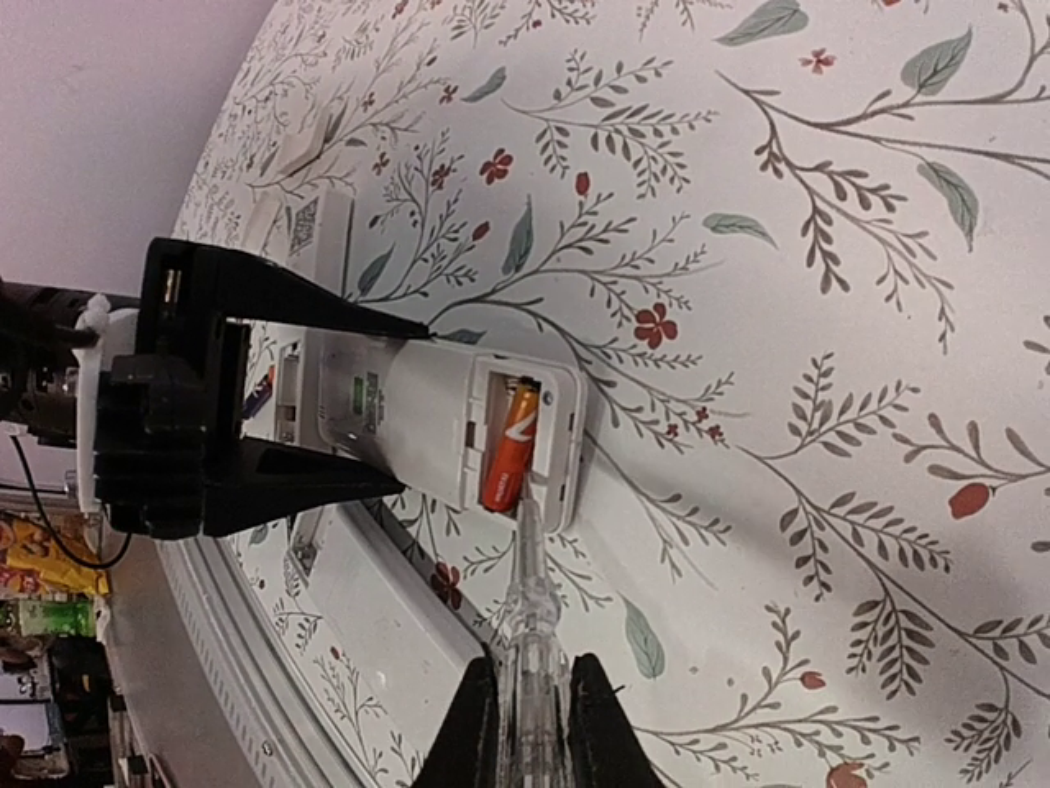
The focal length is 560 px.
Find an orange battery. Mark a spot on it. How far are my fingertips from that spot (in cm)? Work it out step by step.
Where the fingertips would meet: pixel (535, 678), depth ≈ 9.3 cm
Orange battery: pixel (501, 491), depth ≈ 17.4 cm
Ahead = object depth − fingertip depth = 17.4 − 9.3 = 8.1 cm
Right of the fingertips ≈ -1.0 cm
Down from the fingertips ≈ -2.1 cm
Total distance = √(ahead² + right² + down²) = √(8.1² + (-1.0)² + (-2.1)²) = 8.4 cm
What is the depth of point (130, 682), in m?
0.545
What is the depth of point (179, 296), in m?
0.160
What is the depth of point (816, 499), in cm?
12.8
